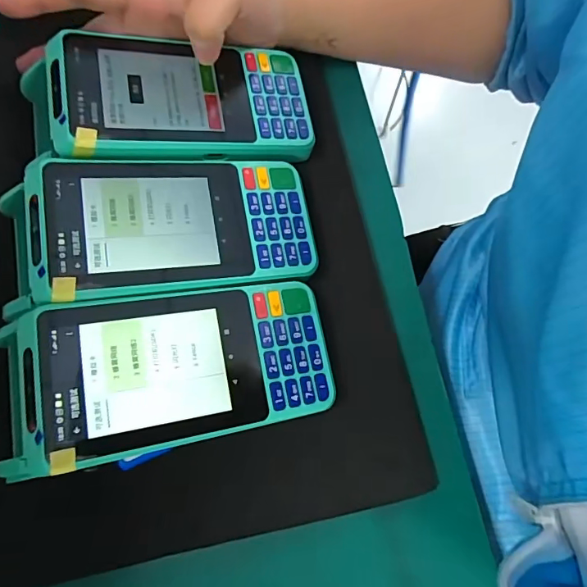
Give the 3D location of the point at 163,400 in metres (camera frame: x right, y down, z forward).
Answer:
(-0.061, 0.050, 0.216)

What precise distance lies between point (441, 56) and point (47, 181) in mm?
271

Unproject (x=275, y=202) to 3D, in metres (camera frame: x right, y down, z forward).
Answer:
(-0.011, -0.052, 0.264)

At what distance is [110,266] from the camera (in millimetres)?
223

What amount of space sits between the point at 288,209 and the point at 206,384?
0.109 meters

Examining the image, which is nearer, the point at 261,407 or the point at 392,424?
the point at 261,407

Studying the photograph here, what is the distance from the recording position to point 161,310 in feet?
0.746

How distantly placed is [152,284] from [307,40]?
7.62 inches

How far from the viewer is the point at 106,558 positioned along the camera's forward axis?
237 mm

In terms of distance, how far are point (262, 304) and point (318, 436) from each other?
79 millimetres

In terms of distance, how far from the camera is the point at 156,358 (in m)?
0.221

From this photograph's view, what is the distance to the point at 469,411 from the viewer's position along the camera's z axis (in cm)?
30.7

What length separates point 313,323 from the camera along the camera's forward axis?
25.3 centimetres

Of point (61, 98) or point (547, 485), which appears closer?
point (547, 485)

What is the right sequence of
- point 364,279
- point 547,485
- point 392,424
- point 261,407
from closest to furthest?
point 547,485
point 261,407
point 392,424
point 364,279

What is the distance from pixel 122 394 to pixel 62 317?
0.045 metres

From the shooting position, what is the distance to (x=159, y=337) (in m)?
0.224

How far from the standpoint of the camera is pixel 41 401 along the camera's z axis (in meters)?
0.198

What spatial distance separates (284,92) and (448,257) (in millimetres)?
193

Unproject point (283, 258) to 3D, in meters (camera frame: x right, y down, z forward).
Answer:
(-0.006, -0.019, 0.255)

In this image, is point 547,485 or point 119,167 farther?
point 119,167

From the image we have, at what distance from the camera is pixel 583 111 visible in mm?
166

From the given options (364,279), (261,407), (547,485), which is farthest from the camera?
(364,279)
